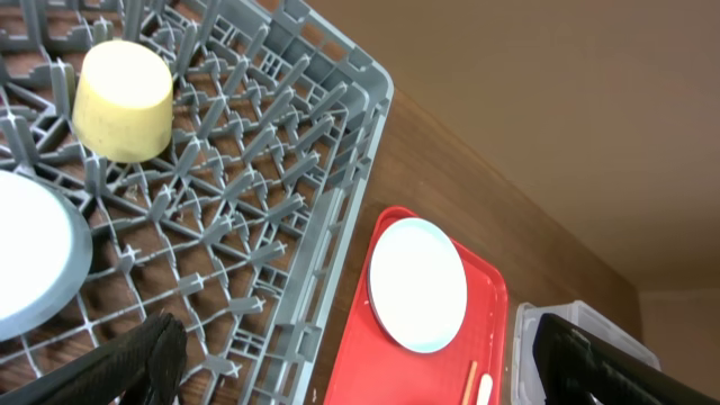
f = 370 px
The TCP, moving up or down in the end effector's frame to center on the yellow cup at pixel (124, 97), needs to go 1 inch up.
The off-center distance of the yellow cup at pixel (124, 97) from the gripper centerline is 7 inches left.
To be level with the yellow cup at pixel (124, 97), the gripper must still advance 8 inches.
